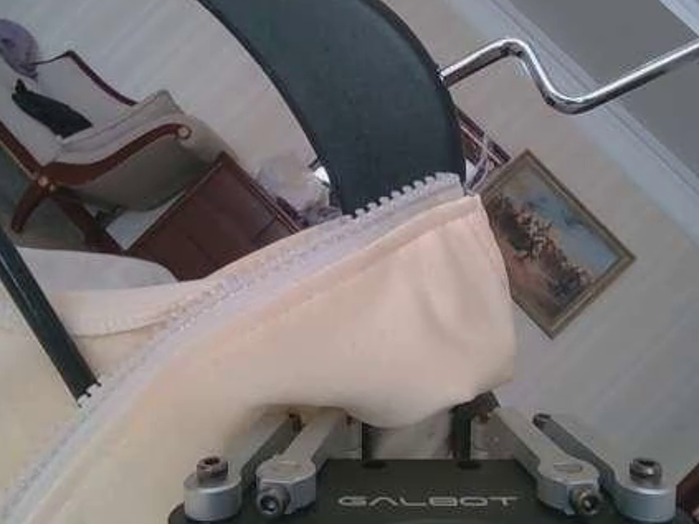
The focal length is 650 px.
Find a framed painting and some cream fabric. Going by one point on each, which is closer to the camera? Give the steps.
Framed painting: at (564, 257), depth ~ 343.2 cm
Cream fabric: at (390, 331), depth ~ 14.6 cm
Comparison: 14.6 < 343.2
Answer: cream fabric
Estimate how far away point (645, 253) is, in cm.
342.6
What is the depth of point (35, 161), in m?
2.818
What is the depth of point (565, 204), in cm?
345.2
